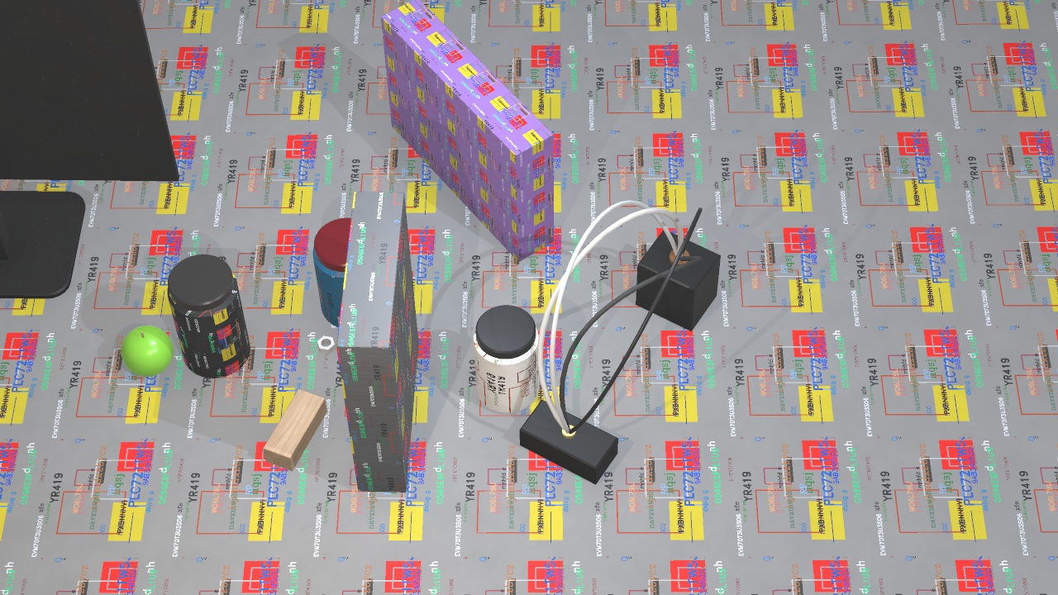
The distance between the camera and the box near column 469, row 129 comes out to 8.2 ft.
Looking through the camera, the nut near column 324, row 341 is about 8.3 ft away.
Measured from the camera, the jar near column 506, row 359 is 7.8 ft away.
A straight line from the nut near column 324, row 341 to the spot at column 436, row 170 would be 1.0 ft long.
Measured from the camera, the spot at column 67, row 254 is 8.5 ft away.
